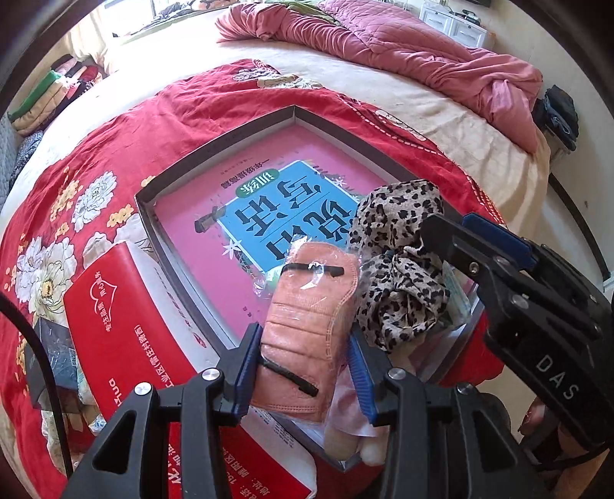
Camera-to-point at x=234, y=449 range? roughly 7.5 centimetres
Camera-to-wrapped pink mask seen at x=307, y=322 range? roughly 10.6 centimetres
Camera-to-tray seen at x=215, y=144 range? roughly 22.5 centimetres
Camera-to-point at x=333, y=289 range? roughly 11.5 centimetres
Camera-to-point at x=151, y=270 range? roughly 12.6 centimetres
